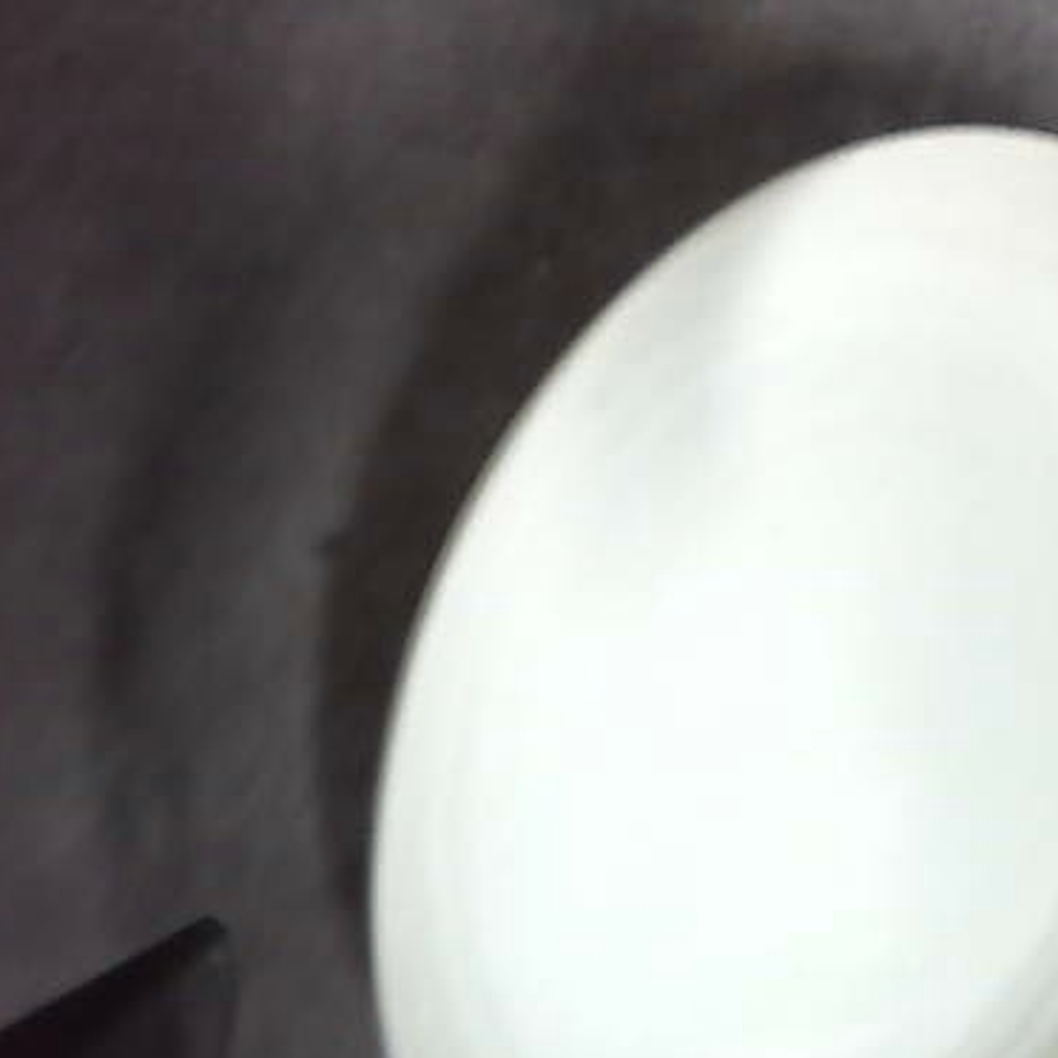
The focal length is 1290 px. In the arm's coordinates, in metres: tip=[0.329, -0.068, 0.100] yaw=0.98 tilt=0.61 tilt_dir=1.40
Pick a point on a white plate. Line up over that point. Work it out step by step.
White plate: at (857, 726)
Going straight down, the gripper lands at: (467, 803)
Gap right in the picture: about 0.079 m
Gap up in the picture: about 0.000 m
Picture right, in the arm's axes = (cos(yaw), sin(yaw)) = (cos(0.98), sin(0.98)) = (0.557, 0.830)
Picture up, in the arm's axes = (-sin(yaw), cos(yaw)) = (-0.830, 0.557)
Move = gap right * picture right + gap up * picture up = 0.079 * (0.557, 0.830) + 0.000 * (-0.830, 0.557) = (0.044, 0.066) m
Target = tip + move = (0.329, -0.068) + (0.044, 0.066) = (0.373, -0.002) m
Distance to move = sqrt(0.044^2 + 0.066^2) = 0.079 m
Lined up before the move (within 0.02 m)? 0.079 >= 0.02, so no
